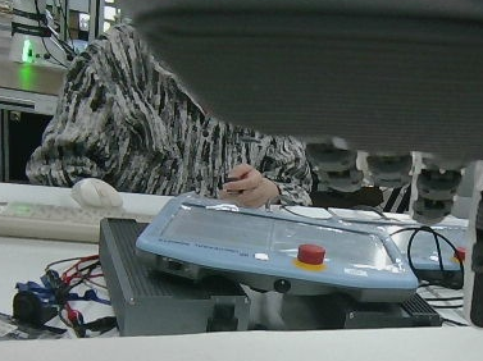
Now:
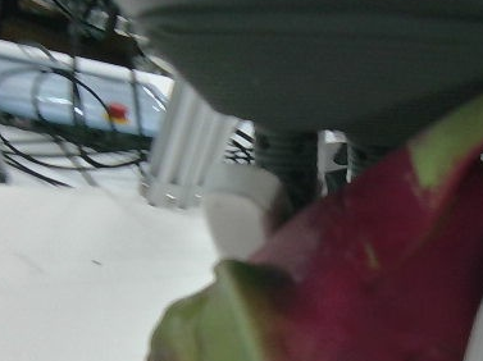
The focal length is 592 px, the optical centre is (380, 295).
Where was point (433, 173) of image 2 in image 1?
out of view
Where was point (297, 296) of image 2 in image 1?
out of view
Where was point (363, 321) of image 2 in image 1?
out of view
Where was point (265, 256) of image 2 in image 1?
out of view
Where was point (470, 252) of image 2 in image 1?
out of view
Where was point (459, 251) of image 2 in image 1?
out of view
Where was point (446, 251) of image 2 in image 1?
out of view
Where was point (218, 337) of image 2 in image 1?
out of view
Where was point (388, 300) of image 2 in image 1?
out of view
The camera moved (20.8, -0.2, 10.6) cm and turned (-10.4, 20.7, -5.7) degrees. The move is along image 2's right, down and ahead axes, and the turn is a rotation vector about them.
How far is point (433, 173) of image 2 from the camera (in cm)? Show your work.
In image 1: out of view, so can't triangulate
Estimated depth ≈ 8.4 cm
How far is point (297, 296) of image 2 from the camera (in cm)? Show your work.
In image 1: out of view, so can't triangulate
Estimated depth ≈ 9.0 cm
